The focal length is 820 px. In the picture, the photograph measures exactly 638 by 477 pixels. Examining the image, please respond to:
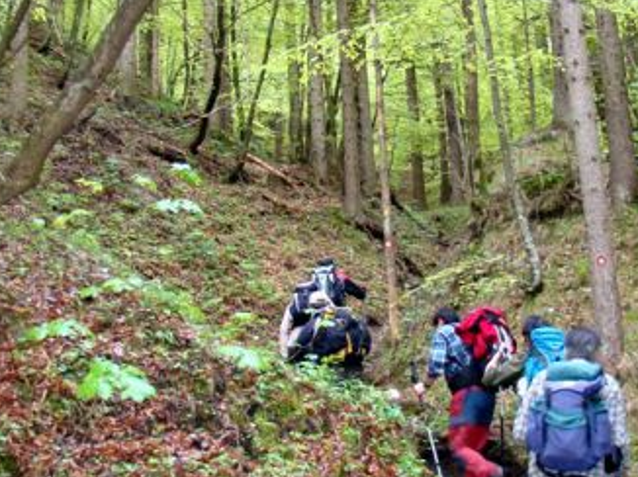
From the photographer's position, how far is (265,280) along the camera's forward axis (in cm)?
1395

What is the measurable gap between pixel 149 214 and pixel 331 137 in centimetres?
1393

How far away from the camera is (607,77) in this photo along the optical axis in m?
11.7

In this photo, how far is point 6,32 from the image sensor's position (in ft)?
28.4

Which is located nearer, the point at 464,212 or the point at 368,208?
the point at 368,208

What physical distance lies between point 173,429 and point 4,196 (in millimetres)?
2317

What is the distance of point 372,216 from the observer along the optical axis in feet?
65.1

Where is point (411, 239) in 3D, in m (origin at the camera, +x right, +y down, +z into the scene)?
(2.35, 0.02, 20.59)

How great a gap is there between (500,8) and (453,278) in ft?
31.4

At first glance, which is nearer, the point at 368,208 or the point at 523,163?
the point at 523,163

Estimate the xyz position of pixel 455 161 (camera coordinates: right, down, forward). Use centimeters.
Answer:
(454, -257, 2714)

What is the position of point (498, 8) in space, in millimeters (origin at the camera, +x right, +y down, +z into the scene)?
(4296, -5503, 19475)

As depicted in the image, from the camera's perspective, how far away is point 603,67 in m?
11.7

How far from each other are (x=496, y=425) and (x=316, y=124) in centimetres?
1277

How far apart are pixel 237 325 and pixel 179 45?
76.8ft

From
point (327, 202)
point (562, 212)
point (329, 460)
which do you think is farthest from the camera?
point (327, 202)

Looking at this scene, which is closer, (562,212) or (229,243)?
(562,212)

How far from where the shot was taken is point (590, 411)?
571 cm

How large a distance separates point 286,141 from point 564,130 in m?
18.2

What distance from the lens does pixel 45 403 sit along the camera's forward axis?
6.62 m

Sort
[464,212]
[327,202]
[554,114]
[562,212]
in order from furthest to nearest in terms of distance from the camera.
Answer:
1. [464,212]
2. [327,202]
3. [554,114]
4. [562,212]

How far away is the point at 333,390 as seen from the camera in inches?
332

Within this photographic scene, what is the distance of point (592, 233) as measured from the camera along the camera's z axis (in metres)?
7.87
